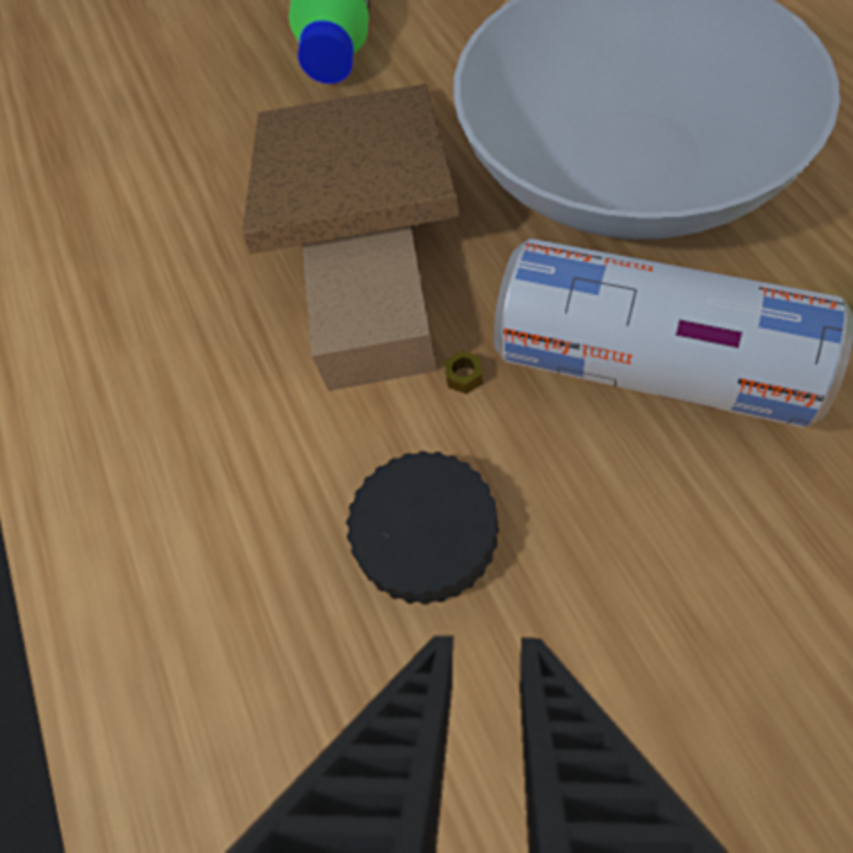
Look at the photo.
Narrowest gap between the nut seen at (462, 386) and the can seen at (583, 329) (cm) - 1 centimeter
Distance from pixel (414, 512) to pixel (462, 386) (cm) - 7 centimeters
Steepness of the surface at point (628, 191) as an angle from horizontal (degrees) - 0°
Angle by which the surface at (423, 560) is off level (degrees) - 0°
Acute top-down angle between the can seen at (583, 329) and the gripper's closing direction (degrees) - 16°
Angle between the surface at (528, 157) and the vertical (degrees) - 59°
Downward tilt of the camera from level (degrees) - 60°
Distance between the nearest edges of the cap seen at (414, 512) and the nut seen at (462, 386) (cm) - 4 centimeters
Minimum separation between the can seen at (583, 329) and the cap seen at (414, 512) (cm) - 5 centimeters
